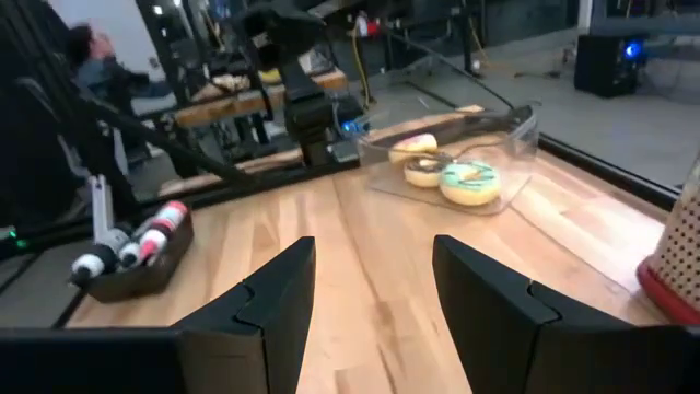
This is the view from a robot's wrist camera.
<question>Does the donut at (470, 180) have a width larger than 20 centimetres?</question>
<answer>No.</answer>
<question>So how far away from us is the donut at (470, 180) in this picture, in cm? Don't use digits.</question>
<answer>Forty-nine centimetres.</answer>
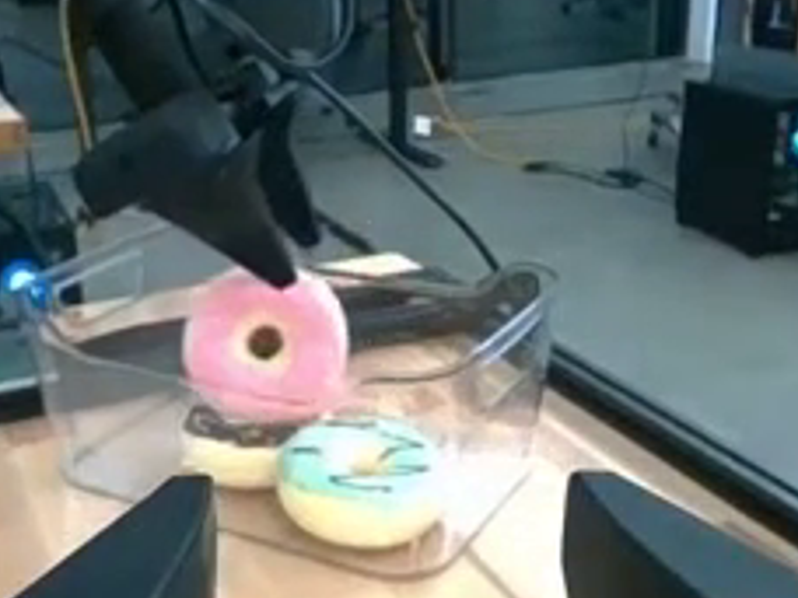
<question>Does the pink-iced donut have a width larger than 3 centimetres?</question>
<answer>Yes.</answer>
<question>So how far away from us is the pink-iced donut in this picture, in cm? Don't use digits.</question>
<answer>Fifty-four centimetres.</answer>
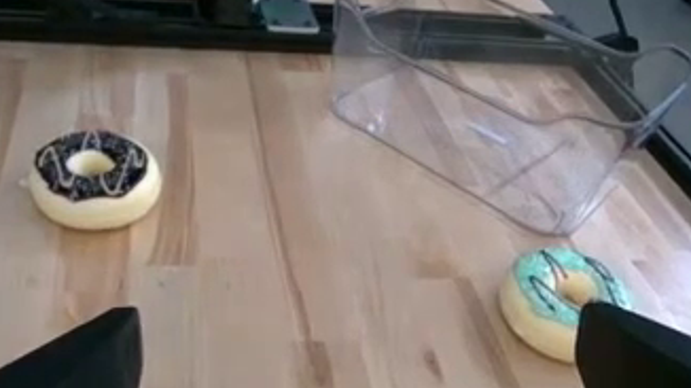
<question>Does the chocolate-iced doughnut at (96, 170) have a width larger than 5.6 centimetres?</question>
<answer>Yes.</answer>
<question>So how far away from us is the chocolate-iced doughnut at (96, 170) in this picture, in cm? Don't use digits.</question>
<answer>Forty-five centimetres.</answer>
